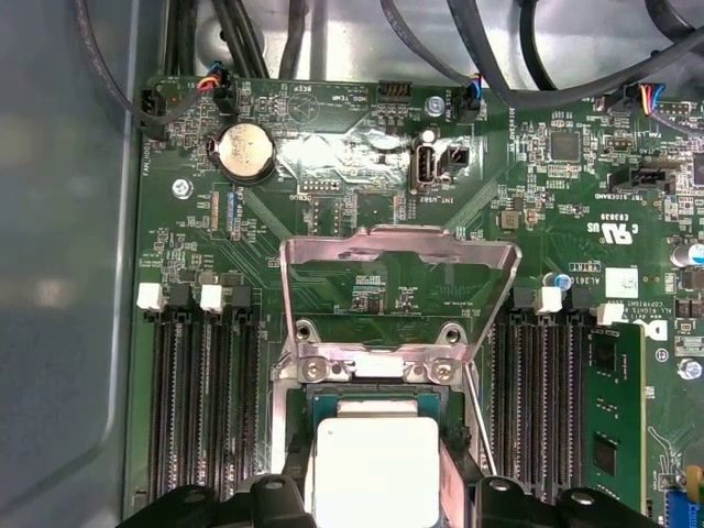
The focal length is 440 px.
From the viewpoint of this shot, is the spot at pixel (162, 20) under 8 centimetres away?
No
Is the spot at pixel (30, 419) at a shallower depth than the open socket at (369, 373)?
Yes
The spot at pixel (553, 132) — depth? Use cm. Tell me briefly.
Estimated at 17.0 centimetres.
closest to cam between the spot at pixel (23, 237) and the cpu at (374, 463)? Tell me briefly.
That would be the spot at pixel (23, 237).
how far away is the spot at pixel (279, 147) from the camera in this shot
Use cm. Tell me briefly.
It's 16.6 centimetres away.
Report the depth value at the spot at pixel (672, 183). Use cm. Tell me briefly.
Maybe 16.9 centimetres.
